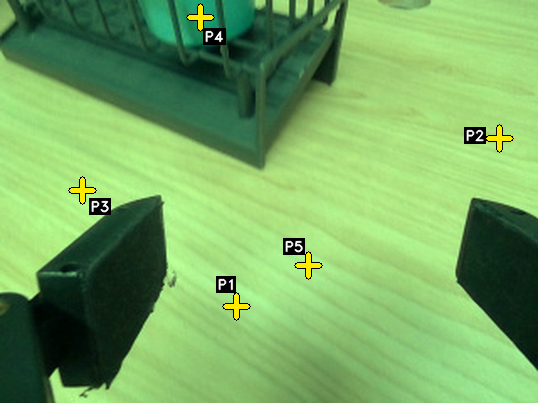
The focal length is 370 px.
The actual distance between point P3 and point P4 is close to 107 mm.
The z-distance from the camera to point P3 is 193 mm.
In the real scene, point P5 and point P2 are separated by 143 mm, point to point.
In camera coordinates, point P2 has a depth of 210 mm.
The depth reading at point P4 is 176 mm.
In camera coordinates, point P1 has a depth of 151 mm.
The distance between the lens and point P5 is 161 mm.
